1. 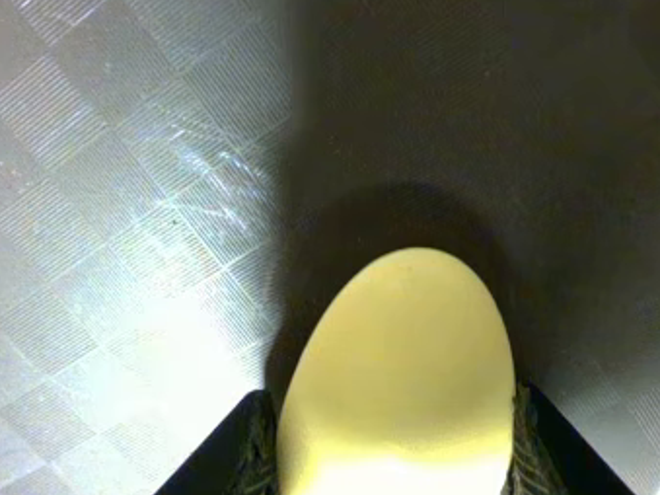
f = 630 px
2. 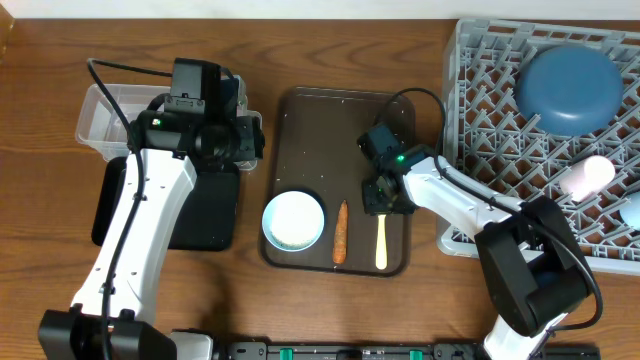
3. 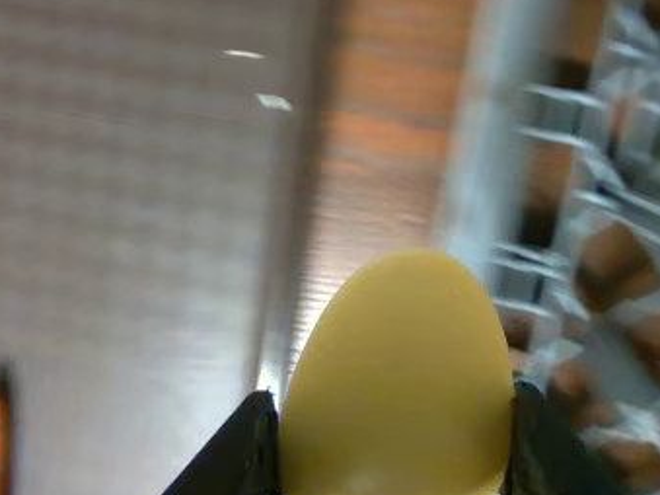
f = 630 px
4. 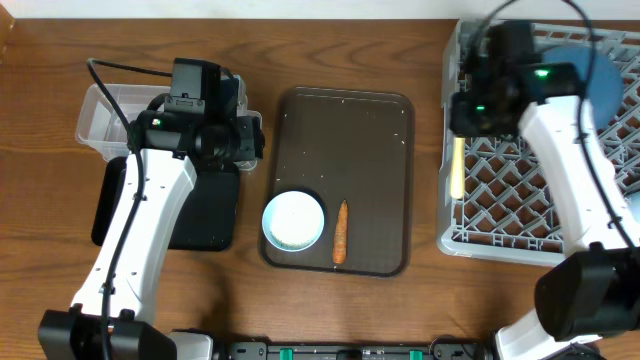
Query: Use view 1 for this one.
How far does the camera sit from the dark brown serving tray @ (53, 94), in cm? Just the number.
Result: 8.6
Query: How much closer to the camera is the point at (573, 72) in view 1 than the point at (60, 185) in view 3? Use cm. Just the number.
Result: 21.8
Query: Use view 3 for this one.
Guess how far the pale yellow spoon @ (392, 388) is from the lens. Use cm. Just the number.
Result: 8.8
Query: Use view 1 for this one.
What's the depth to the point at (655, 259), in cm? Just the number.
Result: 8.2
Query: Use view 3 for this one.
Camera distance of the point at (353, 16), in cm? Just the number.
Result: 25.3
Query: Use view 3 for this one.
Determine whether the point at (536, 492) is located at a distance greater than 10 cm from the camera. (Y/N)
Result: N
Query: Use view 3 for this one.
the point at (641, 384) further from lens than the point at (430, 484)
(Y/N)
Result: Y
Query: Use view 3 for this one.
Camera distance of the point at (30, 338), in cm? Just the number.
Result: 31.1
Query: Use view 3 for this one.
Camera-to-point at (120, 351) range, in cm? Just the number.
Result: 30.3
